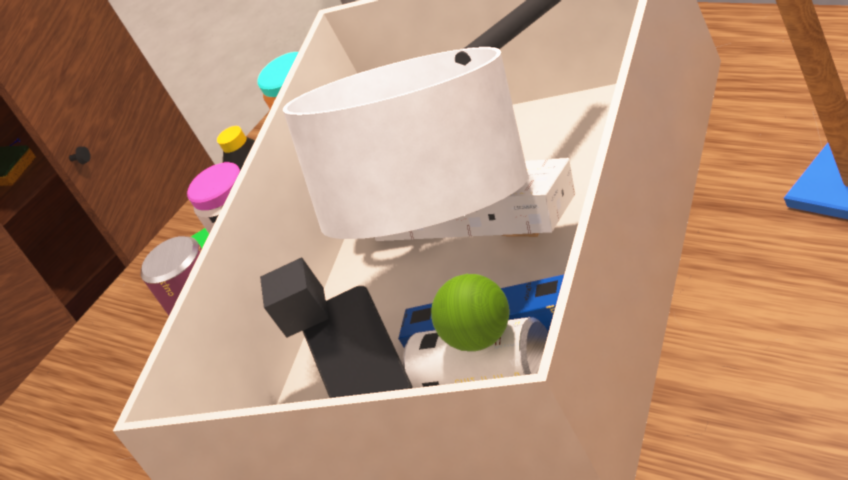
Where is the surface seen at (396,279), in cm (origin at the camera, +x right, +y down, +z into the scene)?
(-2.8, 4.0, 169.3)

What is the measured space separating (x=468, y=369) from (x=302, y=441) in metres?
0.18

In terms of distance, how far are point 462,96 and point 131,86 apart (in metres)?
1.44

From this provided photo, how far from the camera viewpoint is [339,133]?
1.42 metres

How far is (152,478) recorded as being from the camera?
1.45 meters

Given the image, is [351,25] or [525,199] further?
[351,25]

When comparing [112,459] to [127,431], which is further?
[112,459]

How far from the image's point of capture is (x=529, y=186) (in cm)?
154.6

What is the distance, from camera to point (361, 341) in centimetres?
151.6

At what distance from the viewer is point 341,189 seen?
56.77 inches

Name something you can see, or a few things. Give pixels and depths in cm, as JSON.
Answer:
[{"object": "pot", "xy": [414, 138], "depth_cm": 140.8}, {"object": "block", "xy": [294, 297], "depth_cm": 151.8}]

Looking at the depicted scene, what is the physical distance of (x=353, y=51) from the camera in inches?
72.60

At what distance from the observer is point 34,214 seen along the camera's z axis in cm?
296.8

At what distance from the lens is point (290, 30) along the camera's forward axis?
3.62 metres

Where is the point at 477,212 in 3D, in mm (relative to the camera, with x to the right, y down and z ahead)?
(49, -25, 1551)

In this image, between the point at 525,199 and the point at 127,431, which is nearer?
the point at 127,431

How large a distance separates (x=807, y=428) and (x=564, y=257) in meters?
0.35

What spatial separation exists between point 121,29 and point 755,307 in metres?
1.58
